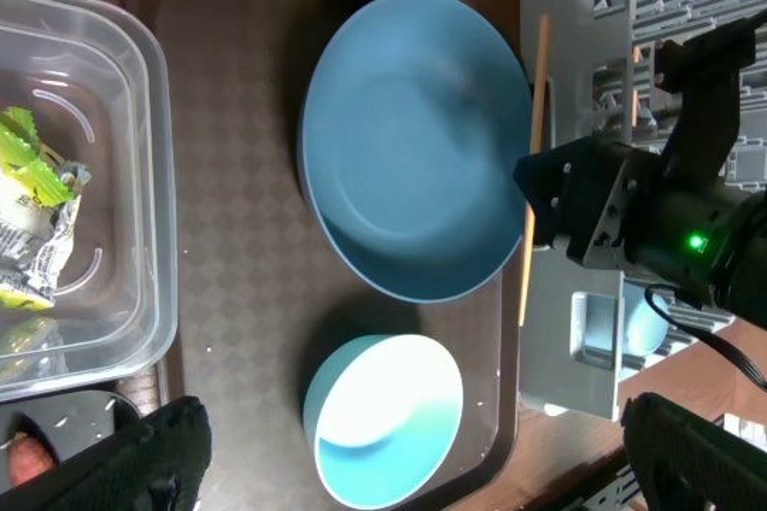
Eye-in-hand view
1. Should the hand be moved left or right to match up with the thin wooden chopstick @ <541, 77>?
right
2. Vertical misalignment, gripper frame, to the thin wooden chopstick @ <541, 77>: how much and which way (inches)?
up 1.6
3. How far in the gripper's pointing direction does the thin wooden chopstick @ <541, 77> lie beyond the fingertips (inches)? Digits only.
11.7
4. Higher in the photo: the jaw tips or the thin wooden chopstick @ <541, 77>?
the thin wooden chopstick @ <541, 77>
